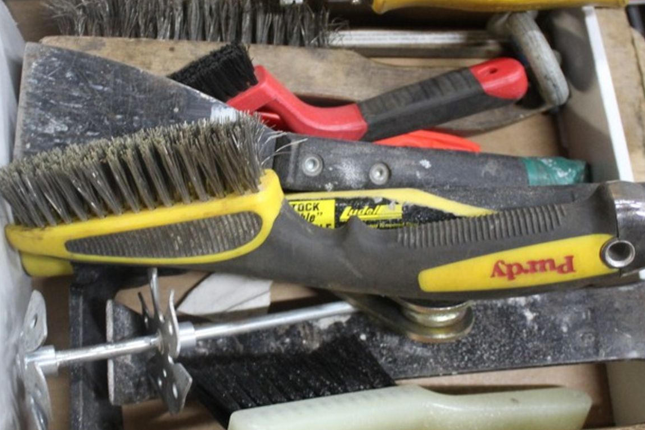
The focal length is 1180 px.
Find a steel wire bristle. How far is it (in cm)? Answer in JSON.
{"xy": [191, 18], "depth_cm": 70.1}
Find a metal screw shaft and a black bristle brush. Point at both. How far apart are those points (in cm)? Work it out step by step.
Metal screw shaft: pixel (196, 334), depth ≈ 61.4 cm
Black bristle brush: pixel (359, 404), depth ≈ 60.9 cm
Difference in the image plane ≈ 9.2 cm
Depth difference = 61.4 − 60.9 = 0.5 cm
Straight-line distance = √(difference in the image plane² + depth difference²) = √(9.2² + 0.5²) = 9.2 cm
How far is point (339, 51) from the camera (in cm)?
70.2
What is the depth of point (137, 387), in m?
0.63
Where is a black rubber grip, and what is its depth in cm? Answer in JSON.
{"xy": [425, 104], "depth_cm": 66.5}
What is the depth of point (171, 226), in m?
0.59
